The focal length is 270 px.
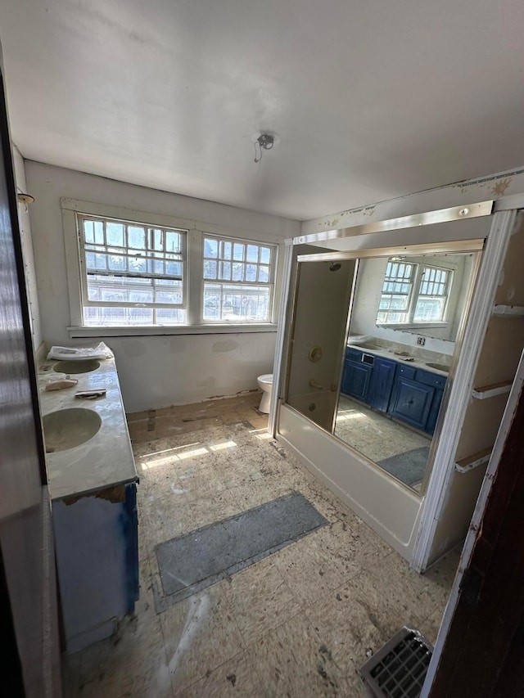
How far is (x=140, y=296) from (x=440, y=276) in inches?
109

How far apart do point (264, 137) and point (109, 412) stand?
1.82 m

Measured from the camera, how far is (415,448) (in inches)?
81.3

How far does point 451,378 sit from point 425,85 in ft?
4.30

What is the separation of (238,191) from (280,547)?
286 cm

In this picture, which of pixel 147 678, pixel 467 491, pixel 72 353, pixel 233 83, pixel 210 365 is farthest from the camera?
pixel 210 365

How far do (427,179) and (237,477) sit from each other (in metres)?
2.71

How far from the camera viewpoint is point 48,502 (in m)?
0.71

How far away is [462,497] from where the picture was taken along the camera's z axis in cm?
149

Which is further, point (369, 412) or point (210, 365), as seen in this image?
point (210, 365)

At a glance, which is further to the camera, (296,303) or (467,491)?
(296,303)

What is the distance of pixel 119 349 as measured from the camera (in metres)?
2.83

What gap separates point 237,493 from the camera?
1.96 meters

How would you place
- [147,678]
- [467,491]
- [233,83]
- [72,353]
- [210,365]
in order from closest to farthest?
[147,678], [233,83], [467,491], [72,353], [210,365]

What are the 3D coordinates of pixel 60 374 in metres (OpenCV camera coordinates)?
(-1.43, 0.18, 1.93)

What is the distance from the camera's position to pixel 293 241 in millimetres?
2316

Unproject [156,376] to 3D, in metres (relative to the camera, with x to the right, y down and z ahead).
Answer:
(-1.19, 0.31, 3.08)

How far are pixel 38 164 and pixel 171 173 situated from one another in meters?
1.10

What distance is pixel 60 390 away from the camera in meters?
1.71

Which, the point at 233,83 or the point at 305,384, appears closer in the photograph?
the point at 233,83

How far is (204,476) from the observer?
2.11 metres

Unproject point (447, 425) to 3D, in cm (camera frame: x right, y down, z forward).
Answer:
(91, 38, 134)

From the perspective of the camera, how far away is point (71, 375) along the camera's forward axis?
194cm
